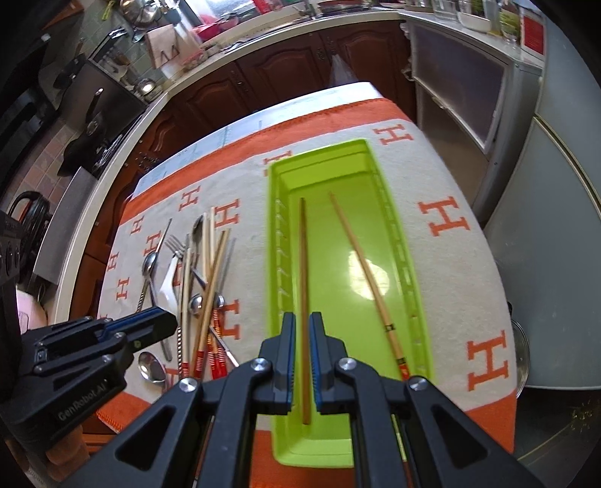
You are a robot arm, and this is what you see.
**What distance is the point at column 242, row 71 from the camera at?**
77 cm.

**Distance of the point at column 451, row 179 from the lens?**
23 cm.

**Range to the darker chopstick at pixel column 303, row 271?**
23 cm.

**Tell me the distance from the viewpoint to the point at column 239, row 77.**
80 cm.

